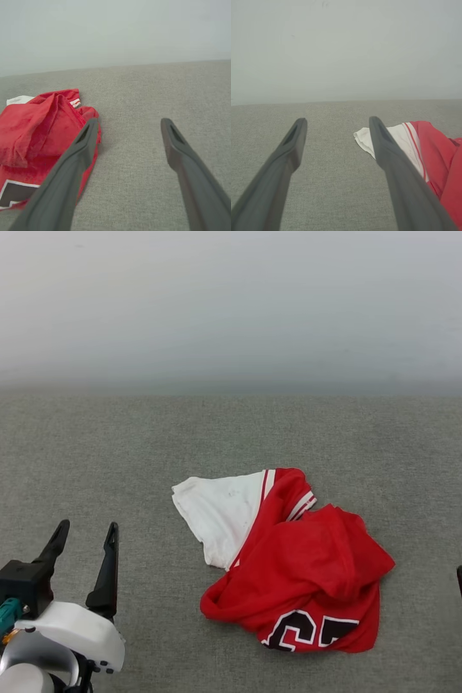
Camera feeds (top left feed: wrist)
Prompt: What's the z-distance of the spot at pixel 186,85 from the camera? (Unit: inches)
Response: 12.2

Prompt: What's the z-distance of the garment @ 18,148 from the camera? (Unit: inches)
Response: 6.2

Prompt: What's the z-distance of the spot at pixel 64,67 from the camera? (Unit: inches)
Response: 26.7

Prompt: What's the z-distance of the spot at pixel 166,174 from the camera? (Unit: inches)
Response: 7.5

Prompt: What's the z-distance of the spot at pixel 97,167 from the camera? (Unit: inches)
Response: 8.4

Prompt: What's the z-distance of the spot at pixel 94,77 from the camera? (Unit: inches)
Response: 16.0

